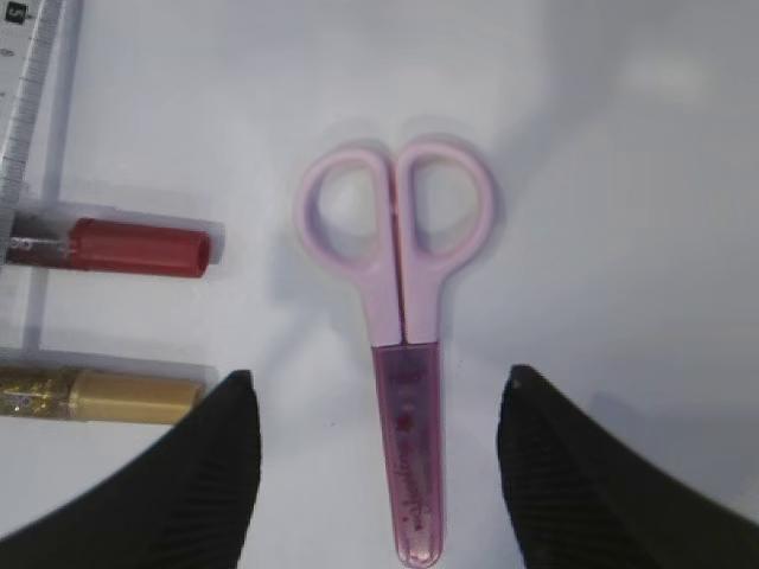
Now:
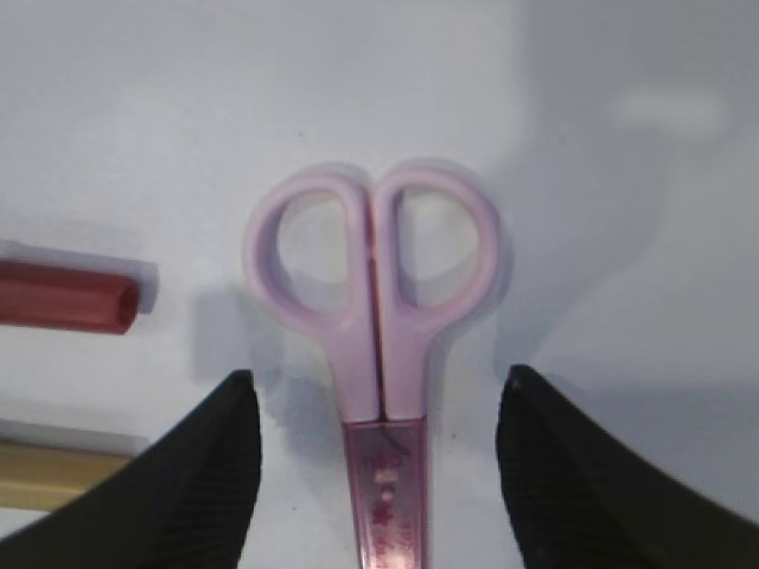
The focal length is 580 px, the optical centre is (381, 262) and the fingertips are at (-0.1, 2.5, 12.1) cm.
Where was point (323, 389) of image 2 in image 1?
[356, 320]
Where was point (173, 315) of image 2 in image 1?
[237, 263]
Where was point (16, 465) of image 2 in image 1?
[108, 386]
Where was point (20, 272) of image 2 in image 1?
[116, 229]
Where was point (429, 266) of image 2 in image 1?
[440, 220]
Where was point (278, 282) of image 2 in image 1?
[320, 236]
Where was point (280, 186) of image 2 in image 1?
[322, 158]
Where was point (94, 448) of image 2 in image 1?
[172, 377]
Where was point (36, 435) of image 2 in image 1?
[122, 367]
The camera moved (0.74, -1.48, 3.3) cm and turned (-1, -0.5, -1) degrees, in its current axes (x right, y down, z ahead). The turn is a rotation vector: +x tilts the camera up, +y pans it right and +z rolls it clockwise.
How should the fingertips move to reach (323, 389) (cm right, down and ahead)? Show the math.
Same point in image 1: (356, 320)
Lens distortion: small
Corrected for the turn = (356, 320) rotated by (1, 0.5, 1) degrees = (360, 309)
Disparity in y = 309 − 389 = -80 px
Pixels from centre = 309 − 262 = 47 px
Depth = (focal length × move down − pixels from centre × move ahead) / disparity = (580 × (-1.48) − 47 × 3.3) / (-80) = (-858.4 − 155.1) / (-80) = -1013.5 / (-80) = 12.7 cm
Right of the camera = (x − centre x) × depth / focal length = (323 − 381) × 12.7 / 580 = -1.3 cm
Down from the camera = (y − centre y) × depth / focal length = (389 − 262) × 12.7 / 580 = 2.8 cm
From the fingertips = (right, down, depth) − fingertips = (-1.3, 2.8, 12.7) − (-0.1, 2.5, 12.1) = (-1.2, 0.3, 0.6) cm
If I closed now, would that point be between the fingertips? yes
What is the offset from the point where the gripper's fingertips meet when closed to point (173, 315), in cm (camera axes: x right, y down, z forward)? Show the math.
Same point in image 1: (237, 263)
Lens distortion: small
Corrected for the turn = (237, 263) rotated by (1, 0.5, 1) degrees = (242, 250)
Disparity in x = 242 − 173 = 69 px
Pixels from centre = 242 − 381 = -139 px
Depth = (focal length × move right − pixels from centre × move ahead) / disparity = (580 × 0.74 − (-139) × 3.3) / 69 = (429.2 − (-458.7)) / 69 = 887.9 / 69 = 12.9 cm
Right of the camera = (x − centre x) × depth / focal length = (173 − 381) × 12.9 / 580 = -4.6 cm
Down from the camera = (y − centre y) × depth / focal length = (315 − 262) × 12.9 / 580 = 1.2 cm
From the fingertips = (right, down, depth) − fingertips = (-4.6, 1.2, 12.9) − (-0.1, 2.5, 12.1) = (-4.5, -1.3, 0.8) cm
If I closed now, would that point be between the fingertips? maybe
